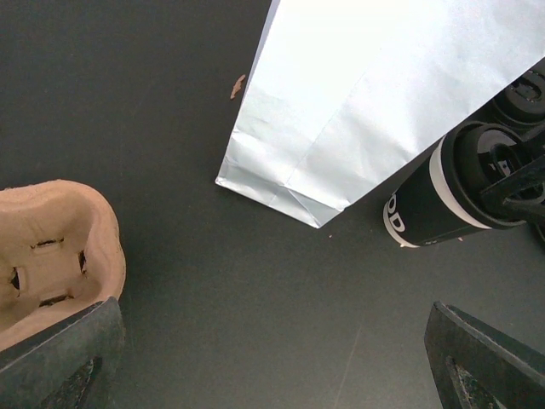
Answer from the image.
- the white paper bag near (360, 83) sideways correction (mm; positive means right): +44
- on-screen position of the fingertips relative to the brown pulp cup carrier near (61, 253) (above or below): below
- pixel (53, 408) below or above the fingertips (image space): below
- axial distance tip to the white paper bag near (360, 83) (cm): 11.5
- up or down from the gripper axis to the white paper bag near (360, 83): up
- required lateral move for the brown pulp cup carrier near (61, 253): left
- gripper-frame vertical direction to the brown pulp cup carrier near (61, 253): down
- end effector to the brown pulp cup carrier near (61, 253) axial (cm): 13.8
